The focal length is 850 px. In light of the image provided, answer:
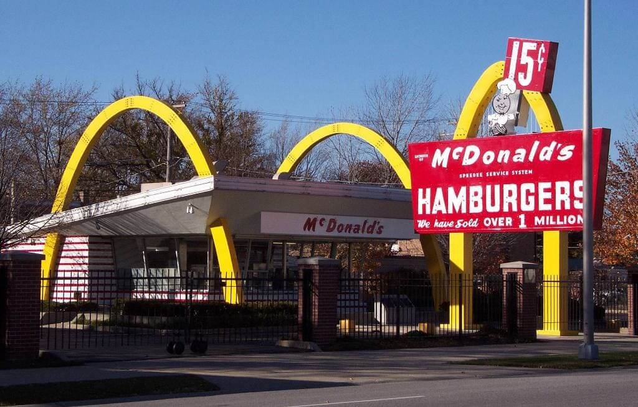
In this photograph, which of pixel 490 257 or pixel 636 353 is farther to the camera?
pixel 490 257

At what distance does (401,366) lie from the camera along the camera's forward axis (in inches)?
733

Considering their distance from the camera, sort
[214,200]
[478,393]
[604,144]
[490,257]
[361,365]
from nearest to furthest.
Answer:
[478,393], [361,365], [604,144], [214,200], [490,257]

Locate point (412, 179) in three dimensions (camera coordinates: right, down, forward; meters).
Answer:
(3.18, -0.81, 28.70)

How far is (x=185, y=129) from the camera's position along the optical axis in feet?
107

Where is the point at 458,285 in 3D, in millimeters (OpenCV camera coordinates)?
(5469, 3217, 33281)

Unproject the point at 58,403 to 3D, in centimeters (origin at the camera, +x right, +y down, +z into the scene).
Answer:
(-408, 314, 1330)

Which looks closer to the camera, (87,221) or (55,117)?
(87,221)

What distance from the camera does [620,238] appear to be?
41.2 m

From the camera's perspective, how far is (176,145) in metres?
60.2

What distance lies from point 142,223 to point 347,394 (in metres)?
21.8

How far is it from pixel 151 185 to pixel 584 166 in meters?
19.5

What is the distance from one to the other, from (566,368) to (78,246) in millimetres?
25830

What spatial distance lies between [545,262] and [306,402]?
57.7 feet

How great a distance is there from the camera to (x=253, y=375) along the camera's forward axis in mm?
16734

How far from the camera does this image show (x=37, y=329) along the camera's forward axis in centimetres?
1853

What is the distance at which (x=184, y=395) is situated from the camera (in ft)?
46.9

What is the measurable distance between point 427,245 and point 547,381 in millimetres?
20673

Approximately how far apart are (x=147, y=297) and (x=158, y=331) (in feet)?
32.6

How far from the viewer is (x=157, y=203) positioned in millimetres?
31453

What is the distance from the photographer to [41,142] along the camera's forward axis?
52.2 metres

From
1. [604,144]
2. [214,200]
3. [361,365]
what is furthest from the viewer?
[214,200]
